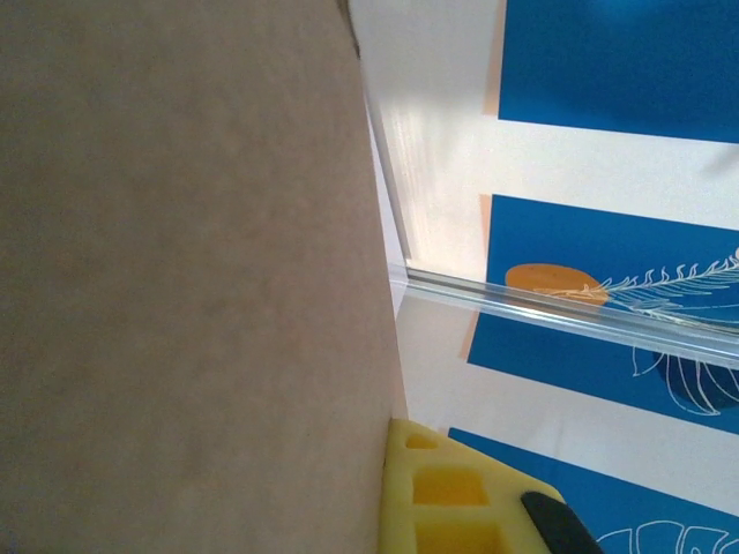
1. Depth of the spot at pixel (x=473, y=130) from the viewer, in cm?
49.5 centimetres
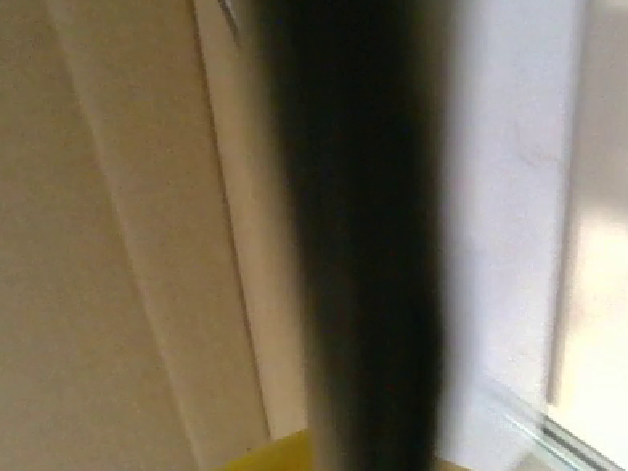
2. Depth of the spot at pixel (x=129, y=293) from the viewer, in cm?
25.5 centimetres
